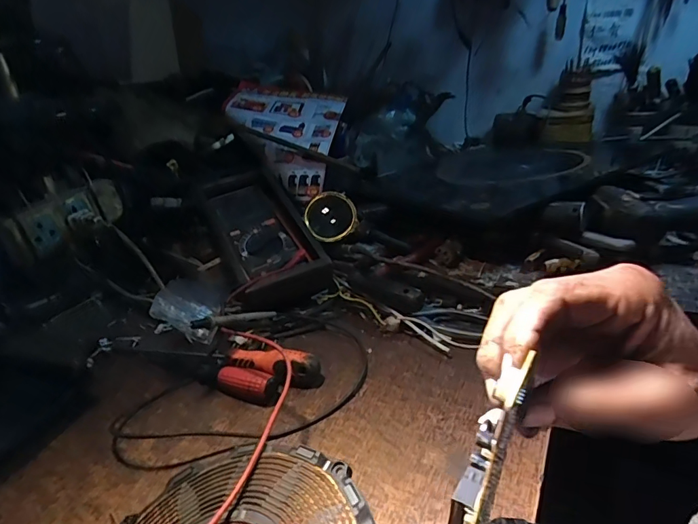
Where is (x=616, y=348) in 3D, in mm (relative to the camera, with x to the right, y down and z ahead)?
(126, 41, 217)

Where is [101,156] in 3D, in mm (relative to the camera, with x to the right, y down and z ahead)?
(-329, -140, 612)

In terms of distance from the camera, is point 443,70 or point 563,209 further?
point 443,70

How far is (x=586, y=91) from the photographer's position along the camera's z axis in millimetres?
868

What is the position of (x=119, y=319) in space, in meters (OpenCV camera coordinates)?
(-0.276, 0.069, 0.551)

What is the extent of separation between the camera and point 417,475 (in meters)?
0.334

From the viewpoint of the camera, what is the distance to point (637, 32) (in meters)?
0.774

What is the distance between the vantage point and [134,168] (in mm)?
653

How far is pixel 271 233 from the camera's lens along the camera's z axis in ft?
1.898

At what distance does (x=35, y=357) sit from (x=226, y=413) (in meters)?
0.237

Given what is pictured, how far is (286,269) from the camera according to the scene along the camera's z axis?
519 mm

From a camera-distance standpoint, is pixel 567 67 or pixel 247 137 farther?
pixel 567 67

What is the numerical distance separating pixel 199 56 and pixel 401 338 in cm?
71.8

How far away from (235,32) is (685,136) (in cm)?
98.0

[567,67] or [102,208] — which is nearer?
[102,208]

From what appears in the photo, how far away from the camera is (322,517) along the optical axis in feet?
0.804

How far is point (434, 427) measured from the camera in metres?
0.372

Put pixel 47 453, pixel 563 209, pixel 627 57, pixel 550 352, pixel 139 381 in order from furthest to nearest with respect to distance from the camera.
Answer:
pixel 627 57
pixel 563 209
pixel 139 381
pixel 47 453
pixel 550 352

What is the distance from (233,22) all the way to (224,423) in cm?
103.4

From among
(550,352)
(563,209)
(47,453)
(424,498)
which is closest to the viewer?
(550,352)

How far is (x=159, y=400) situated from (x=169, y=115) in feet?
1.819

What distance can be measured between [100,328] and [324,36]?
72.6 cm

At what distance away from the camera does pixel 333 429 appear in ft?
1.235
